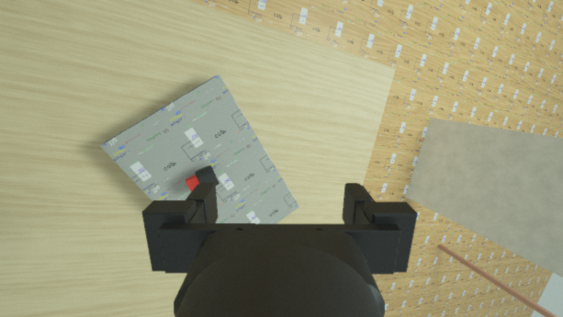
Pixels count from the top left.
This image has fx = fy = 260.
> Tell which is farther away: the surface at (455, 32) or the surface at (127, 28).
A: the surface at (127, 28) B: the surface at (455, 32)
B
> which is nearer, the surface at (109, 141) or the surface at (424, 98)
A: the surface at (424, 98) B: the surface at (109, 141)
B
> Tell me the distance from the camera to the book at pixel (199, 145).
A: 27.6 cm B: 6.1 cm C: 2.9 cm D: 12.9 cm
A
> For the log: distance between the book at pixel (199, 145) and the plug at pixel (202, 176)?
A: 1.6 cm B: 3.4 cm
B
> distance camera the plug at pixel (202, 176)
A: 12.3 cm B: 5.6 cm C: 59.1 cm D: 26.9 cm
D
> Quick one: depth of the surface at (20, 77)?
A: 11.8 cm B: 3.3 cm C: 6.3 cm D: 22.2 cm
D
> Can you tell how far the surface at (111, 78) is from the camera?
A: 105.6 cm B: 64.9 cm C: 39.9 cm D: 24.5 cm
D
